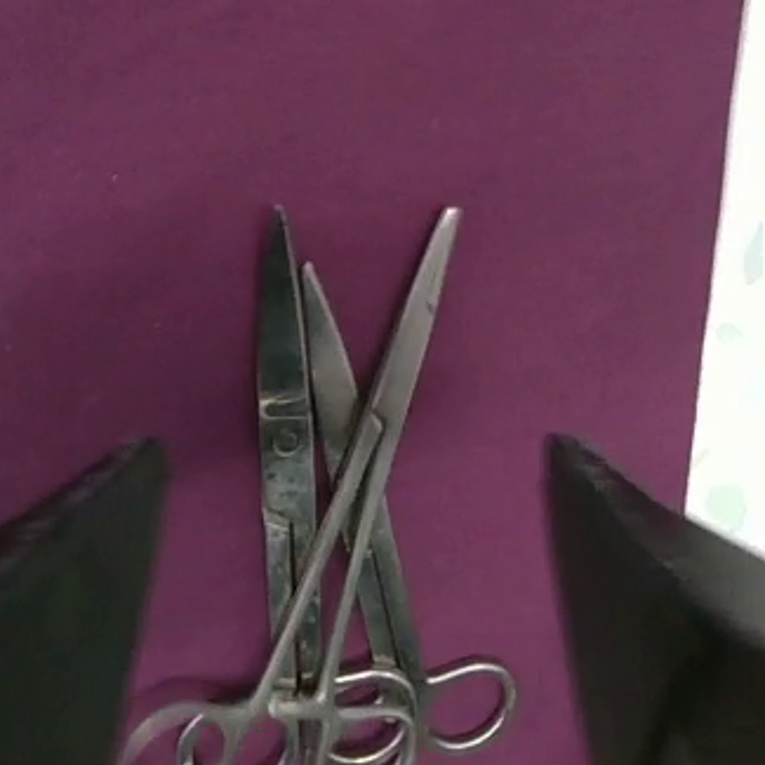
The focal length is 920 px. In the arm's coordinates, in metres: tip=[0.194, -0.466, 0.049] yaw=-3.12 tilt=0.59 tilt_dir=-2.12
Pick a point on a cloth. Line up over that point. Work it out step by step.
Cloth: pixel (10, 12)
Going straight down, the gripper lands at: (303, 373)
Offset right in the picture ≈ -0.045 m
Offset up in the picture ≈ 0.067 m
Picture right, in the arm's axes = (cos(yaw), sin(yaw)) = (cos(-3.12), sin(-3.12)) = (-1.000, -0.022)
Picture up, in the arm's axes = (-sin(yaw), cos(yaw)) = (0.022, -1.000)
Move = offset right × picture right + offset up × picture up = -0.045 × (-1.000, -0.022) + 0.067 × (0.022, -1.000) = (0.046, -0.066) m
Goal = tip + move = (0.194, -0.466) + (0.046, -0.066) = (0.240, -0.532) m
Distance to move = √(0.046² + (-0.066)²) = 0.080 m
Lined up already (within 0.02 m)? 0.080 ≥ 0.02, so no
